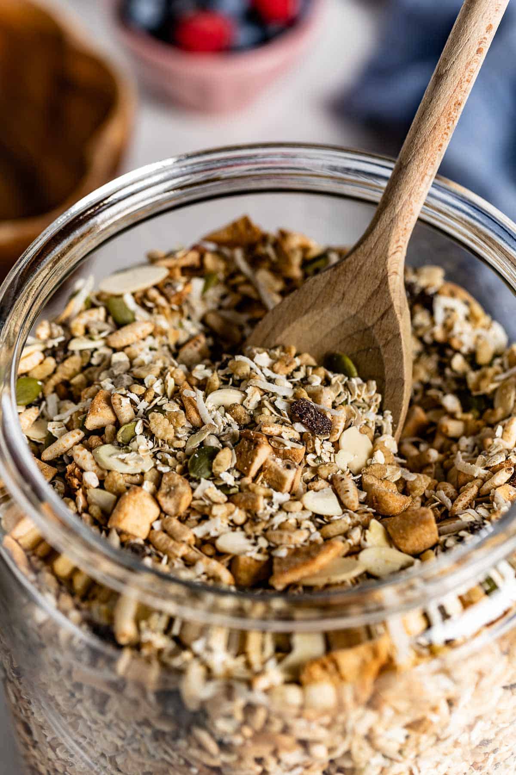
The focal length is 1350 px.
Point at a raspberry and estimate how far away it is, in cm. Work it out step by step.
Location: (204, 32)
Edge pixels: (174, 33), (233, 31)
Span in pixels = sqrt((233 - 174)^2 + (33 - 31)^2) = 59 px
True span: about 2.4 cm
Distance from the camera = focal length * true span / span in pixels = 1350 * 2.4 / 59 = 54.9 cm
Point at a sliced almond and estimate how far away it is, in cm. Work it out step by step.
Location: (133, 280)
Edge pixels: (99, 287), (168, 271)
Span in pixels = sqrt((168 - 99)^2 + (287 - 271)^2) = 71 px
True span: about 1.8 cm
Distance from the camera = focal length * true span / span in pixels = 1350 * 1.8 / 71 = 34.2 cm
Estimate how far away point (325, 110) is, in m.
0.564
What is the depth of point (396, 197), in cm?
32.1
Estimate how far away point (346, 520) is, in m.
0.293
